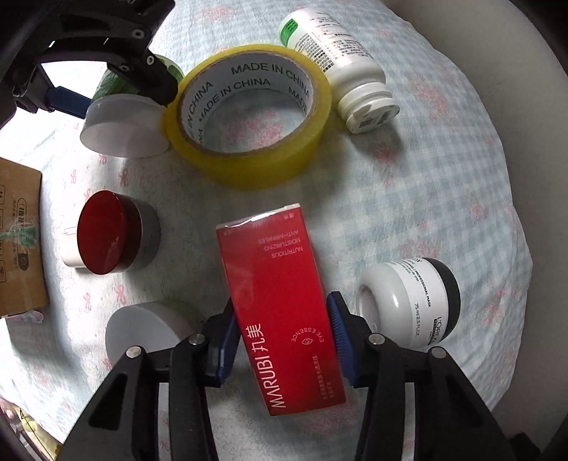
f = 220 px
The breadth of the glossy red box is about 42 millimeters.
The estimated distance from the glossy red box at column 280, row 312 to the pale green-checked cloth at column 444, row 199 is 155 millimeters.
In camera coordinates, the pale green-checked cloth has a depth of 140 millimeters.
